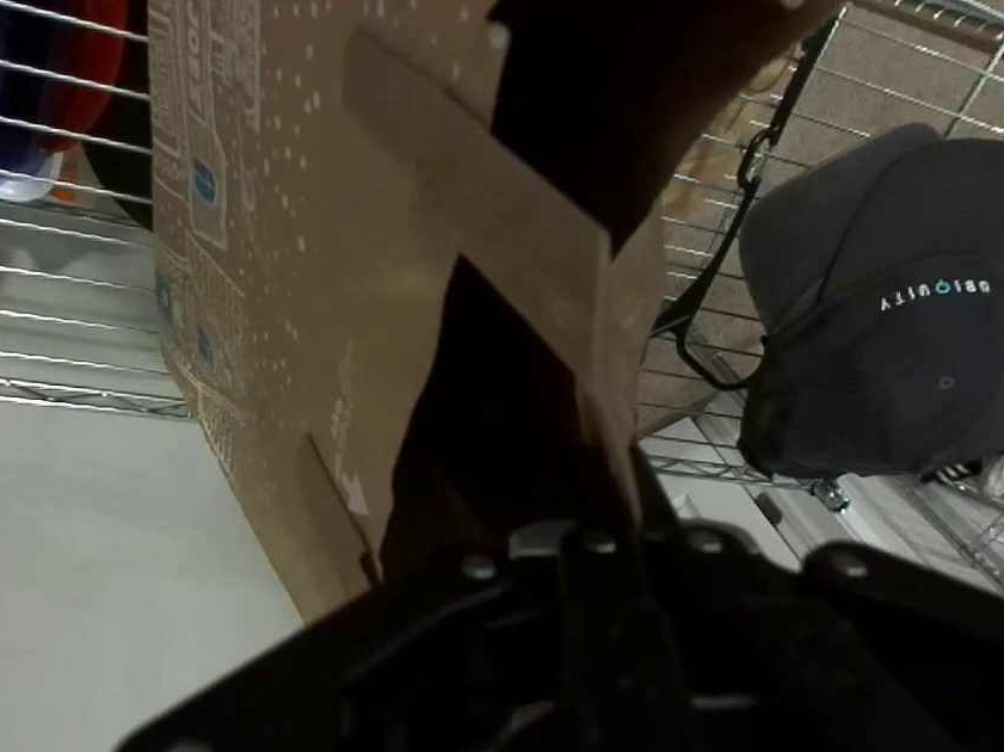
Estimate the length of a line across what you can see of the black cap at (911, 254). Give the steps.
Actual span ≈ 21.7 cm
Endpoints: (910, 472), (912, 125)
Span in pixels = sqrt((912 - 910)^2 + (472 - 125)^2) = 347 px
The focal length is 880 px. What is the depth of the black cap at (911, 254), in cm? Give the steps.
Distance = focal length * actual span / span in pixels = 880 * 21.7 / 347 = 55.0 cm
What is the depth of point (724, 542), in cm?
12.9
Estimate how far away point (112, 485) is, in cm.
57.2
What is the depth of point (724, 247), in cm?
62.9
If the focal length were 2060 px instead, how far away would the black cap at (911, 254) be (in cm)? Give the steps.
Distance = focal length * actual span / span in pixels = 2060 * 21.7 / 347 = 128.8 cm
